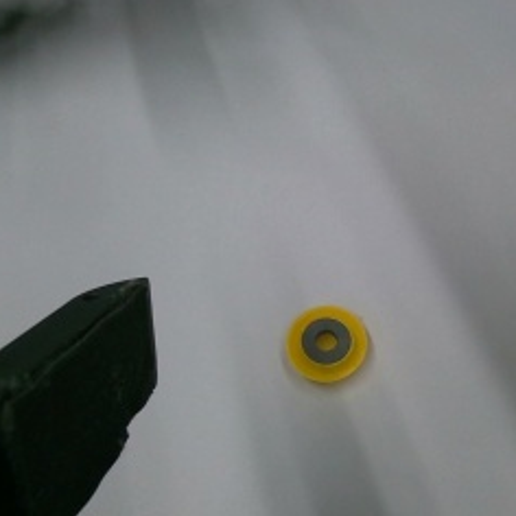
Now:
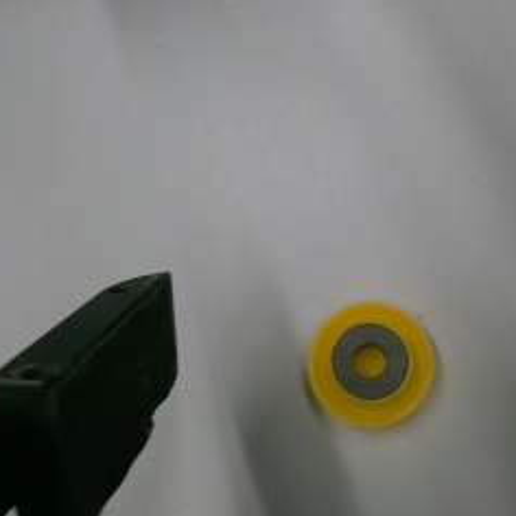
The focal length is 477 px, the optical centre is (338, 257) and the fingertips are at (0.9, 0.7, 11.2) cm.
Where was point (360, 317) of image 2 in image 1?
[320, 314]
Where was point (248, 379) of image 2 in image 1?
[242, 355]
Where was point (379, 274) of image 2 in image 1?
[334, 288]
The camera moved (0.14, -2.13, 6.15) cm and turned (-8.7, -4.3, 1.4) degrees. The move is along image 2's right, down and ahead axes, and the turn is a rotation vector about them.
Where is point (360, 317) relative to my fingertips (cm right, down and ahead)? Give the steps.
Match in image 1: (320, 314)
Lens distortion: small
Corrected for the turn = (320, 314) rotated by (8.7, 4.3, -1.4) degrees = (356, 241)
Parallax in y = 241 - 317 = -76 px
Pixels from centre = 241 - 257 = -16 px
Depth = (focal length * move down - pixels from centre * move ahead) / parallax = (477 * (-2.13) - (-16) * 6.15) / (-76) = (-1016.01 - (-98.4)) / (-76) = -917.61 / (-76) = 12.1 cm
Right of the camera = (x - centre x) * depth / focal length = (360 - 338) * 12.1 / 477 = 0.6 cm
Down from the camera = (y - centre y) * depth / focal length = (317 - 257) * 12.1 / 477 = 1.5 cm
Offset = (right, down, depth) - fingertips = (0.6, 1.5, 12.1) - (0.9, 0.7, 11.2) = (-0.3, 0.8, 0.9) cm
Between the fingers? maybe
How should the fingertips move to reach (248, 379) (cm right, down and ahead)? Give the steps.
Match in image 1: (242, 355)
Lens distortion: small
Corrected for the turn = (242, 355) rotated by (8.7, 4.3, -1.4) degrees = (282, 282)
Parallax in y = 282 - 379 = -97 px
Pixels from centre = 282 - 257 = 25 px
Depth = (focal length * move down - pixels from centre * move ahead) / parallax = (477 * (-2.13) - 25 * 6.15) / (-97) = (-1016.01 - 153.75) / (-97) = -1169.76 / (-97) = 12.1 cm
Right of the camera = (x - centre x) * depth / focal length = (248 - 338) * 12.1 / 477 = -2.3 cm
Down from the camera = (y - centre y) * depth / focal length = (379 - 257) * 12.1 / 477 = 3.1 cm
Offset = (right, down, depth) - fingertips = (-2.3, 3.1, 12.1) - (0.9, 0.7, 11.2) = (-3.2, 2.4, 0.9) cm
Between the fingers? no
